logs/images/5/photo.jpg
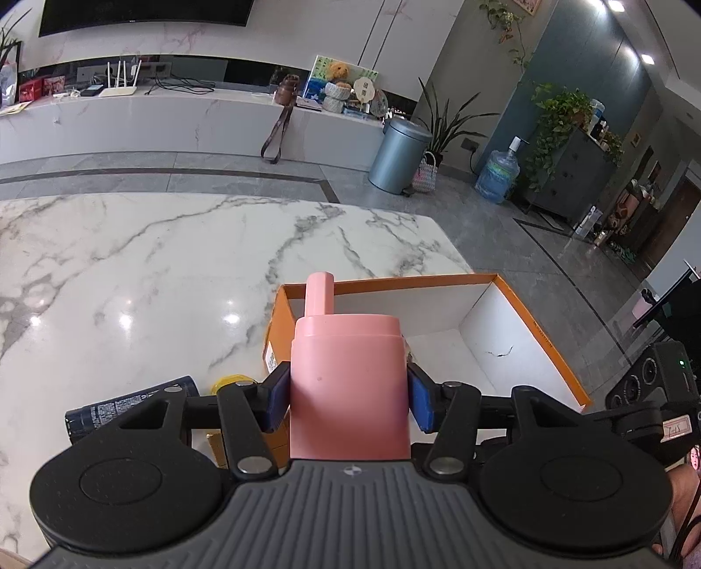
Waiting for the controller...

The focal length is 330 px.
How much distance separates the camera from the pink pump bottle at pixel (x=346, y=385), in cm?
11.6 centimetres
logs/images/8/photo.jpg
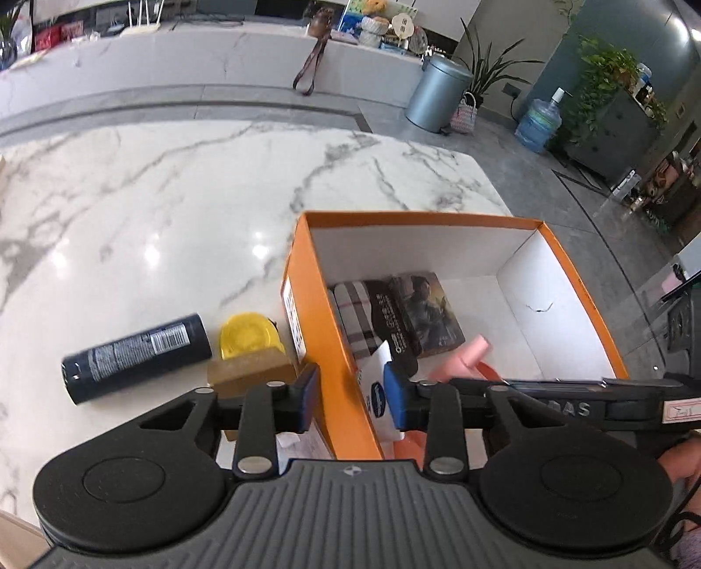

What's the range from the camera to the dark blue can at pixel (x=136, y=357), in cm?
21.3 centimetres
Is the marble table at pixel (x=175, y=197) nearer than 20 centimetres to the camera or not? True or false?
false
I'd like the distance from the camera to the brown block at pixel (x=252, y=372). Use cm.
19.6 centimetres
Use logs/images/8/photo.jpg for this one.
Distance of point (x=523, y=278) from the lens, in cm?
38.0 centimetres
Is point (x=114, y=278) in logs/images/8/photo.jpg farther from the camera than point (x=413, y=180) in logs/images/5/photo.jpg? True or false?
false
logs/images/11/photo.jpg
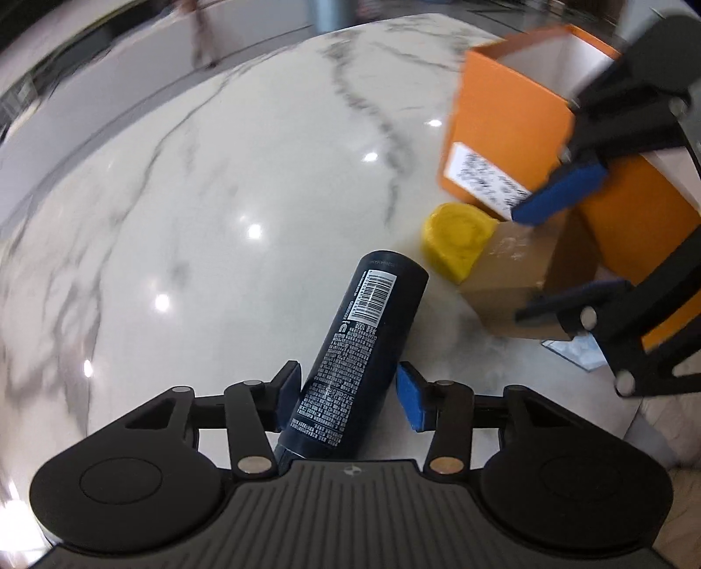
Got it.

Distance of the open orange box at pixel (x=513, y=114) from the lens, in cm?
14.3 centimetres
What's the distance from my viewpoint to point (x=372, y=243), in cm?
22.4 centimetres
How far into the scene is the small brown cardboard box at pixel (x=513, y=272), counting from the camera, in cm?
14.5 centimetres
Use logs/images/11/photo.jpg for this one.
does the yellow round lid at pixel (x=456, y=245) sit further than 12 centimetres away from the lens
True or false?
true
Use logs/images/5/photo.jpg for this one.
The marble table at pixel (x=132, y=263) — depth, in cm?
36.4 centimetres
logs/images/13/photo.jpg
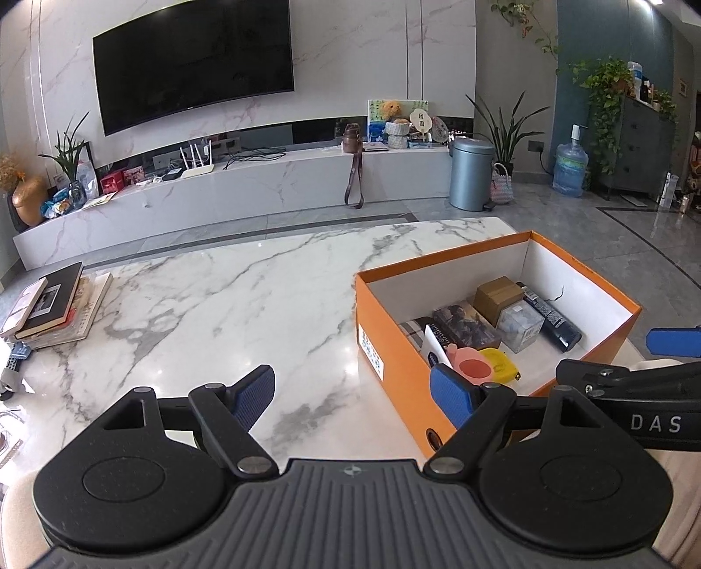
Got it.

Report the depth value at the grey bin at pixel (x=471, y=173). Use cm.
166.2 centimetres
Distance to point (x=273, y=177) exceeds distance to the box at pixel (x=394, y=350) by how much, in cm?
139.9 centimetres
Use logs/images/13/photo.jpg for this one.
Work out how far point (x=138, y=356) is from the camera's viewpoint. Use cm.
41.7 centimetres
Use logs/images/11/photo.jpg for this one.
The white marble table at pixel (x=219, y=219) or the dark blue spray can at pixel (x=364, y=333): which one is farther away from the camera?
the white marble table
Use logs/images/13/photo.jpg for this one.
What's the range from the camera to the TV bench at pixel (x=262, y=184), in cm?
171.1 centimetres
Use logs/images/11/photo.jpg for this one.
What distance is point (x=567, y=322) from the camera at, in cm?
9.2 centimetres
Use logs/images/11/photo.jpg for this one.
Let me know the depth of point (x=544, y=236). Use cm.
13.8 centimetres
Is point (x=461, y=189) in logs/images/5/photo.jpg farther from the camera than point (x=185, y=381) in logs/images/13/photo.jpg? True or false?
true
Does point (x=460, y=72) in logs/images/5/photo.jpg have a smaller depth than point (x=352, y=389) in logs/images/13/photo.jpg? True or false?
false
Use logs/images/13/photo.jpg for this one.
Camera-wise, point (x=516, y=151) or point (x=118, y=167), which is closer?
point (x=118, y=167)
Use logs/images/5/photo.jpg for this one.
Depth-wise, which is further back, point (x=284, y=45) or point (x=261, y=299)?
point (x=284, y=45)
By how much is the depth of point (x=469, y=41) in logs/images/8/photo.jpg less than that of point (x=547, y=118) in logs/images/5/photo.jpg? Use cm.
56.9 centimetres
